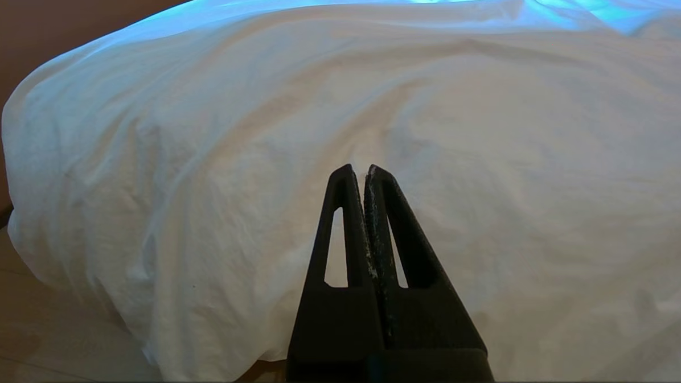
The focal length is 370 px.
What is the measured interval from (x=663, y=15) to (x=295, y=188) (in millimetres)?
651

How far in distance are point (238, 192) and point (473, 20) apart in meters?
0.469

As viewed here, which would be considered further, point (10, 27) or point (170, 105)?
point (10, 27)

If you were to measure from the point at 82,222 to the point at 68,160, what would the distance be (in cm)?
7.7

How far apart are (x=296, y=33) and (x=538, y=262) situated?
1.206ft

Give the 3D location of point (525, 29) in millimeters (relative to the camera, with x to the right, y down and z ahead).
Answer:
(228, -200, 454)

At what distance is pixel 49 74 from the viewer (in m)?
0.524

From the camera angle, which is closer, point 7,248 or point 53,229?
point 53,229

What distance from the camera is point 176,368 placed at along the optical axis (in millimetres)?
417

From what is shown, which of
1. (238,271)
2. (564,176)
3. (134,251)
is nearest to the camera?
(564,176)

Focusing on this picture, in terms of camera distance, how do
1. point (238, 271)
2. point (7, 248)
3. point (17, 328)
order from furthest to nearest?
point (7, 248) > point (17, 328) > point (238, 271)

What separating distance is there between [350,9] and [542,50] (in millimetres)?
257

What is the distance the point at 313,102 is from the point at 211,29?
0.741 ft

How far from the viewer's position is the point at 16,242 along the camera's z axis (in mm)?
545

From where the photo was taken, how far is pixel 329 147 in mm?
360

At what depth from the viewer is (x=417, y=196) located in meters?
0.329

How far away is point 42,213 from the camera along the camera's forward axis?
0.475 m

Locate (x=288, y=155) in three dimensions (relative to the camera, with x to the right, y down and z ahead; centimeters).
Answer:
(-5.1, -3.6, 36.2)

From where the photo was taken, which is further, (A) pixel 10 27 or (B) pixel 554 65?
(A) pixel 10 27

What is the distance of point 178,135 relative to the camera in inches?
15.35

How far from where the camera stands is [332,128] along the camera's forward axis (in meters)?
0.368

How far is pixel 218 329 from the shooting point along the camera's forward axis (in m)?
0.389

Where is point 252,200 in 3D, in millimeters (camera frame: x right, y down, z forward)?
(-86, 9, 357)
